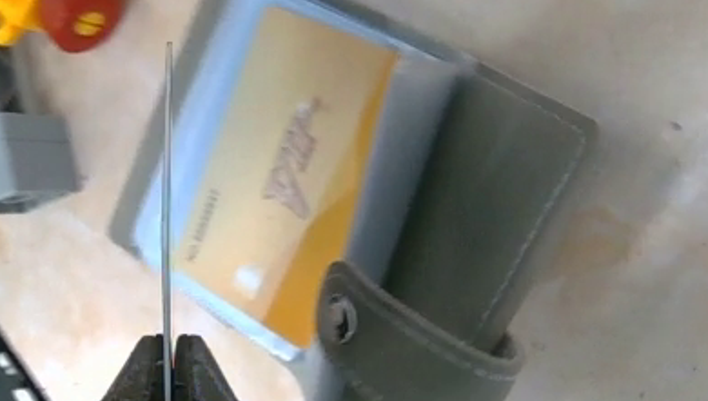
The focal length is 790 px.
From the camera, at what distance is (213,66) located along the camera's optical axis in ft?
0.781

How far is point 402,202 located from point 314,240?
0.062 metres

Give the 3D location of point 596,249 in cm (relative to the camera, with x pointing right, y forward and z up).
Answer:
(5.7, 20.5, -1.2)

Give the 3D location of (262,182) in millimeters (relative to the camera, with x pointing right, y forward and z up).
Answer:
(-27, 230, 5)

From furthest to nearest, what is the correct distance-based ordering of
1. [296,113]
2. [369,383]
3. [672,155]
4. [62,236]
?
[62,236] > [296,113] > [672,155] > [369,383]

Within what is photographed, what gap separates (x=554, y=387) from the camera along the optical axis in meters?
0.209

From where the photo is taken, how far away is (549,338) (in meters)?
0.210

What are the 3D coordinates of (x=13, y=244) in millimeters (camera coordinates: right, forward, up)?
(-135, 294, -17)

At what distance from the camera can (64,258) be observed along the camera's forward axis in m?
0.282

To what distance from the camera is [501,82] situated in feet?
0.560

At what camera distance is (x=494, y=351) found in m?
0.155

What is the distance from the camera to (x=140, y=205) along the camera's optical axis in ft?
0.832

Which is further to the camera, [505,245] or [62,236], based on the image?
[62,236]

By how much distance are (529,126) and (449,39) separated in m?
0.068

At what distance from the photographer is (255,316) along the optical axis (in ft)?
0.767

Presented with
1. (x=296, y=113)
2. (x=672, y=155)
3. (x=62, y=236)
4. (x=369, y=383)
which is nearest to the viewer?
(x=369, y=383)

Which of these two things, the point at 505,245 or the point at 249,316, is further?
the point at 249,316

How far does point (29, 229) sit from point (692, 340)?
0.223 meters

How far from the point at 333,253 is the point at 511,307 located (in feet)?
0.249

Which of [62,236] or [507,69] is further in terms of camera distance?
[62,236]

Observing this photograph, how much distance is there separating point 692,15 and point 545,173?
69 mm

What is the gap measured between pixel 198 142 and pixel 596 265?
0.117 meters

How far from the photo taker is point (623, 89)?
0.664ft
